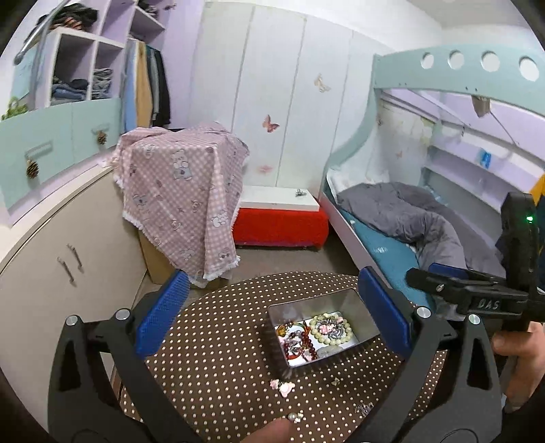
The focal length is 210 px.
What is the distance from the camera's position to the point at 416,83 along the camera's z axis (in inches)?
34.80

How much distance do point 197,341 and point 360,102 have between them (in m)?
1.789

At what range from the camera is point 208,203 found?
2.772 feet

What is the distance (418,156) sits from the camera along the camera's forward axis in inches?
67.19

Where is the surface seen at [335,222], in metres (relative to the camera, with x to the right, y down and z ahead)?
(0.440, 0.081, 1.461)

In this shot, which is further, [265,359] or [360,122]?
[360,122]

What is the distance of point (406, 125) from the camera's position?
154.8cm

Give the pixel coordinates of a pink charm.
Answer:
[284, 387]

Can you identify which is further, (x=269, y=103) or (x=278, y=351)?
(x=269, y=103)

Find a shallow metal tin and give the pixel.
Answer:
[366,318]

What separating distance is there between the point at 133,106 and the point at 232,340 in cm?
108.3

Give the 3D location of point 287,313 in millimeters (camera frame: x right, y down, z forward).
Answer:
(20, 147, 277)

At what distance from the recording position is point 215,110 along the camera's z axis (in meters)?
1.353

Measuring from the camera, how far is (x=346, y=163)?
1657mm

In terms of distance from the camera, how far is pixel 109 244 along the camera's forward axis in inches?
26.94

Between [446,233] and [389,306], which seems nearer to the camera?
[389,306]

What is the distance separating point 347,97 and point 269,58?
2.197 ft

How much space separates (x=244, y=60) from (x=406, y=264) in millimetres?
1640

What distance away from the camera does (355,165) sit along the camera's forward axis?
66.12 inches

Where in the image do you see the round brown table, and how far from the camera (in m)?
(221, 347), 0.248 m
